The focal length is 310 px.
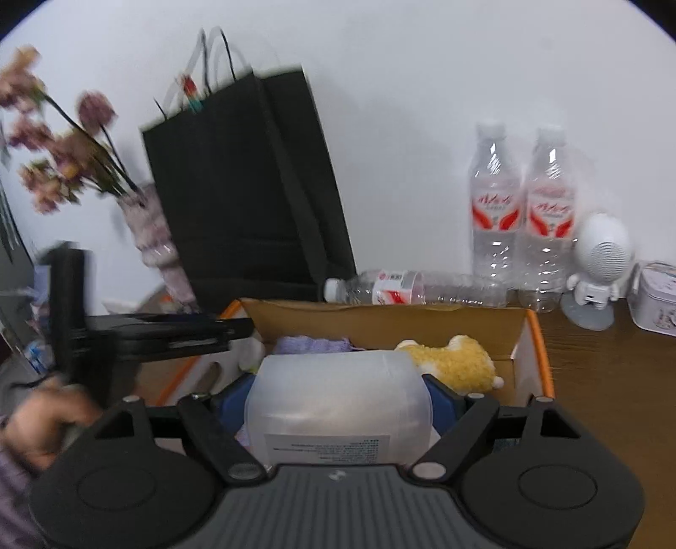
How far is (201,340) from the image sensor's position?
20.6 cm

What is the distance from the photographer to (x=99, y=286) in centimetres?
101.3

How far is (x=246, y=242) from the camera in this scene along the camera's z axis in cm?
37.9

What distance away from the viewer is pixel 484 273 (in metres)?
0.362

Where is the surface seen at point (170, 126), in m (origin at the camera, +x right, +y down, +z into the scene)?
(-0.224, -0.235, 0.322)

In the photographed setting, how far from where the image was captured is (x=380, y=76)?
294 millimetres

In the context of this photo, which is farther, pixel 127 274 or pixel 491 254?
pixel 127 274

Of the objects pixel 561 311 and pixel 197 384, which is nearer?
pixel 197 384

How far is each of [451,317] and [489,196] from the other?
13.5cm

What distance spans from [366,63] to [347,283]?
0.904 feet

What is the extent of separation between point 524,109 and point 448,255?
0.222m

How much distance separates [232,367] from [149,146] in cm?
33.7

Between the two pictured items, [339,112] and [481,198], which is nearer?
[481,198]

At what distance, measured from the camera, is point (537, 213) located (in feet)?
0.890

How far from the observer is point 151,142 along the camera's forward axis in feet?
1.132

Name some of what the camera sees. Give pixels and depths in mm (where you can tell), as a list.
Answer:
- box (423, 322): 297 mm
- tin (654, 300)
- white robot speaker (599, 270): 258 mm
- translucent white plastic container (339, 405)

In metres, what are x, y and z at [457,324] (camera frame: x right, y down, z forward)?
(0.112, 0.020, 0.285)

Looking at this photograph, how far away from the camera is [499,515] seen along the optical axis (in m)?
0.040
